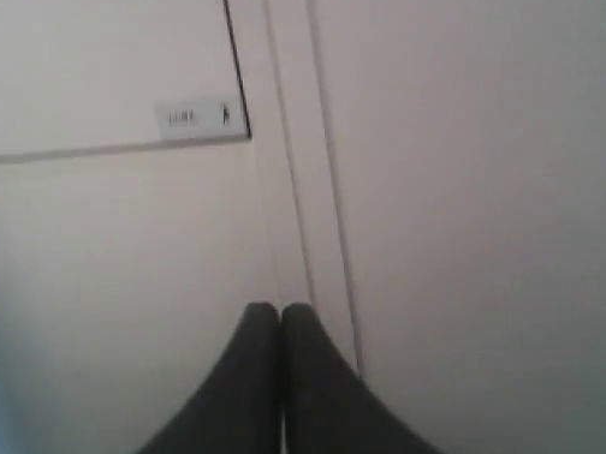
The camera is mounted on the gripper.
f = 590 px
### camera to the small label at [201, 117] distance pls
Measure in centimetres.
Approximately 83.2 cm.

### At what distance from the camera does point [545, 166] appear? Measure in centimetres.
80.6 cm, roughly.

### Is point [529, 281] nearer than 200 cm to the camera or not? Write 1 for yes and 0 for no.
1

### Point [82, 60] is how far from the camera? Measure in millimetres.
Depth: 818 mm.

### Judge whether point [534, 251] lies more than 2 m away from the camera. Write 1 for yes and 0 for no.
0

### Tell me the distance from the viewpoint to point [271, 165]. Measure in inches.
Point [271, 165] sits about 33.4 in away.

